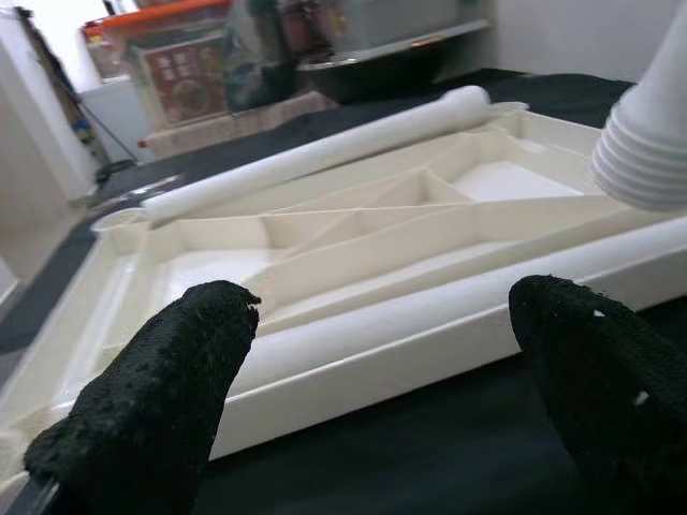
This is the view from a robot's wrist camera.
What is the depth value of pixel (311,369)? 0.187m
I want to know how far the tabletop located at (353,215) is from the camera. 0.325m
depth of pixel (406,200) 0.374m
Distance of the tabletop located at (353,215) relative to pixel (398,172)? 0.134m
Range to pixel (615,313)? 0.074m
